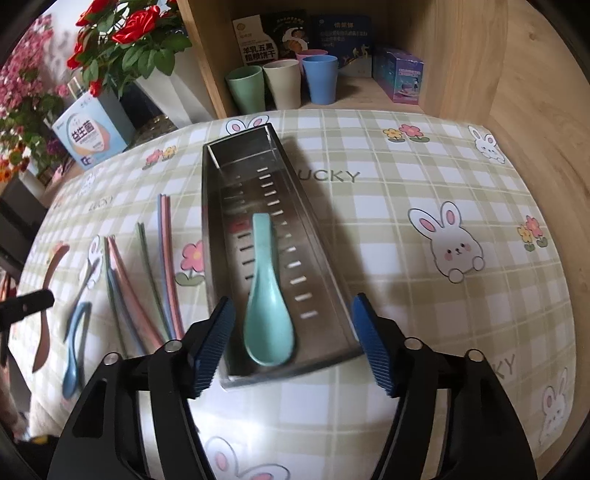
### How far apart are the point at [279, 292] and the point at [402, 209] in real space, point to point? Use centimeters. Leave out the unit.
15.6

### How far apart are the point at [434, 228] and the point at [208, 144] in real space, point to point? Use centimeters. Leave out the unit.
29.7

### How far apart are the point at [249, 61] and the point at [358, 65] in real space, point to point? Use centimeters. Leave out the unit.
29.7

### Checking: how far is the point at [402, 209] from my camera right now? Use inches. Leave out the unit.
8.9

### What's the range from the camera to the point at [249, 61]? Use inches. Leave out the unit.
16.5

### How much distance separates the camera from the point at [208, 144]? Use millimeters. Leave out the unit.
273

